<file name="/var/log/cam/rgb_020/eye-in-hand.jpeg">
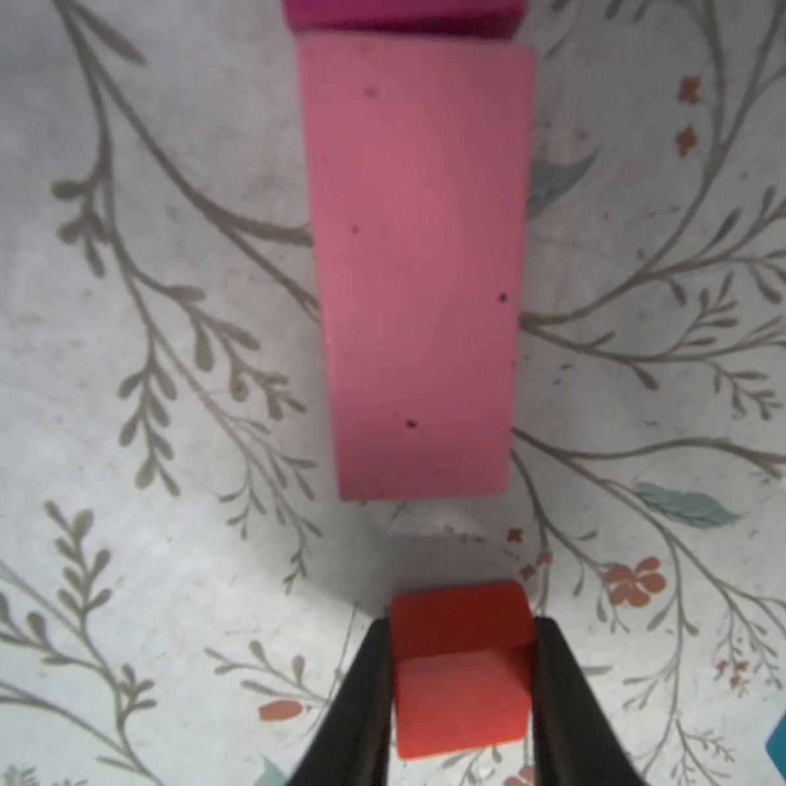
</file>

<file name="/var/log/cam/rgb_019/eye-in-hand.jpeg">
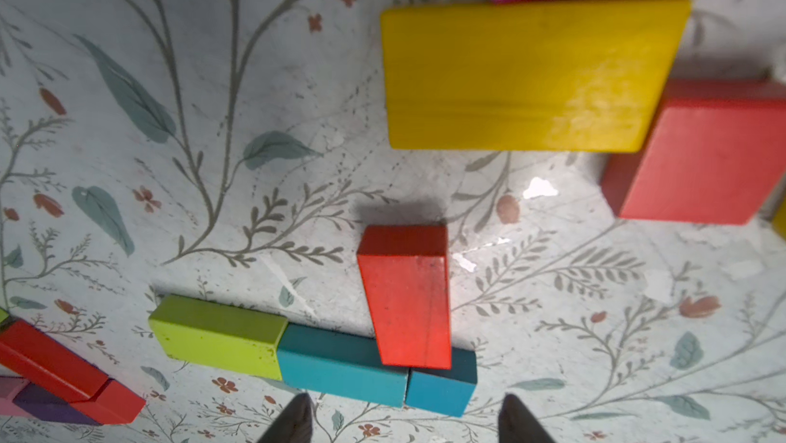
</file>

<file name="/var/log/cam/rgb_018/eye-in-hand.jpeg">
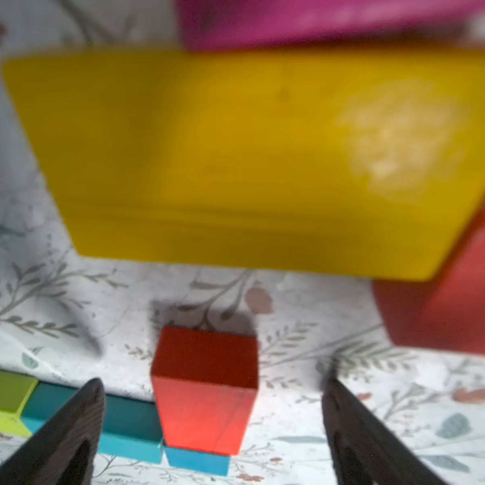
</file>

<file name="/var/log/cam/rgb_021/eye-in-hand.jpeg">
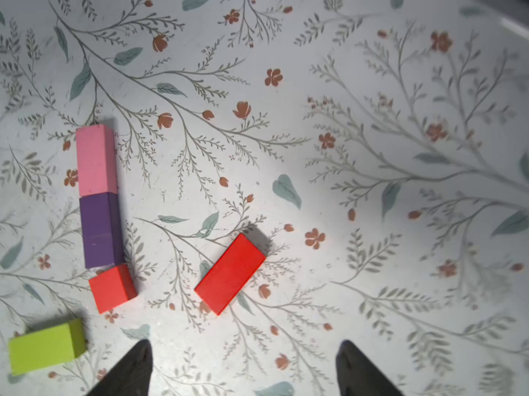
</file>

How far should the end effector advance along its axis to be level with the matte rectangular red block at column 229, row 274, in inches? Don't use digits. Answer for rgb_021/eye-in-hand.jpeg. Four inches
